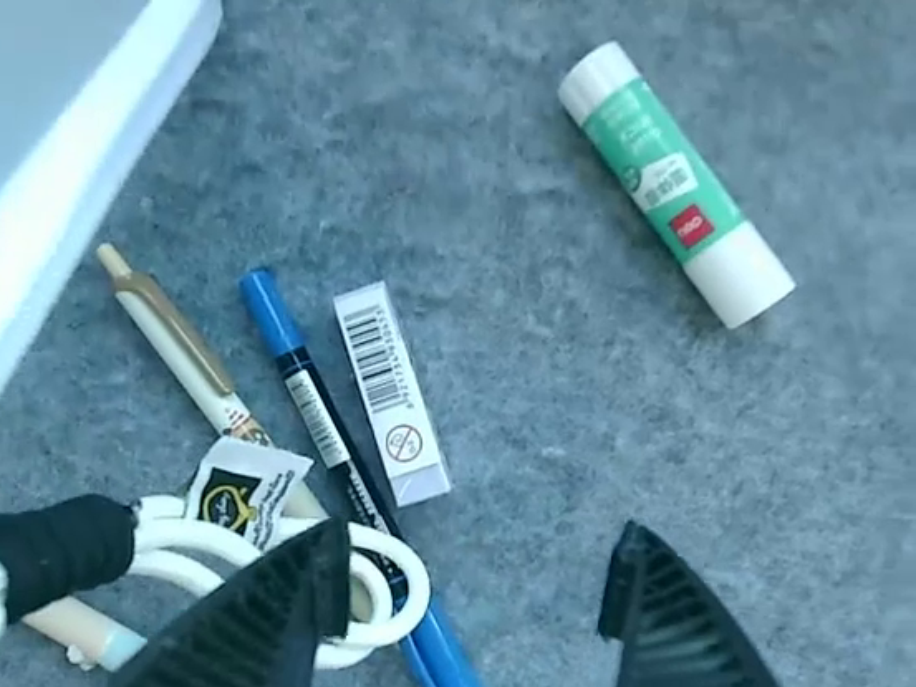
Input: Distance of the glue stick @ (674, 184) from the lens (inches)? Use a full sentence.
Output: The glue stick @ (674, 184) is at a depth of 7.8 inches.
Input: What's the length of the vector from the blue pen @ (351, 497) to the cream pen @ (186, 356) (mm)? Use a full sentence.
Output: As the crow flies, the blue pen @ (351, 497) to the cream pen @ (186, 356) is 63 millimetres.
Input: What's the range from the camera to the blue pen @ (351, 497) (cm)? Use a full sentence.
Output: The blue pen @ (351, 497) has a depth from the camera of 21.1 centimetres.
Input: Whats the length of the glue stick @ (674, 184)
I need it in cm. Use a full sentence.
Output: Tip to tip, the glue stick @ (674, 184) measures about 8.3 centimetres.
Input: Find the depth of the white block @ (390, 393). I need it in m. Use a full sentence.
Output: Along the camera's viewing axis, the white block @ (390, 393) is 0.203 metres out.
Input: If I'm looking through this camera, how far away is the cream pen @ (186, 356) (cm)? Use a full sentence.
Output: The estimated depth of the cream pen @ (186, 356) from the camera is 21.6 centimetres.
